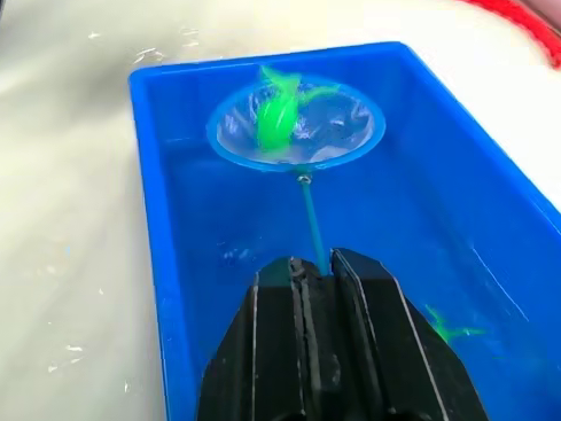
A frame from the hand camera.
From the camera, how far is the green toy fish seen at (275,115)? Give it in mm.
201 mm

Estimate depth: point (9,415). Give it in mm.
202 mm

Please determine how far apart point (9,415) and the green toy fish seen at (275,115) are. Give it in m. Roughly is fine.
0.18 m

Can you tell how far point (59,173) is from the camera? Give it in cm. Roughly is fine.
31 cm

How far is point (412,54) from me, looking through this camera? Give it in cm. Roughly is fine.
29 cm

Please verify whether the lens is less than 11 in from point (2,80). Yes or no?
no

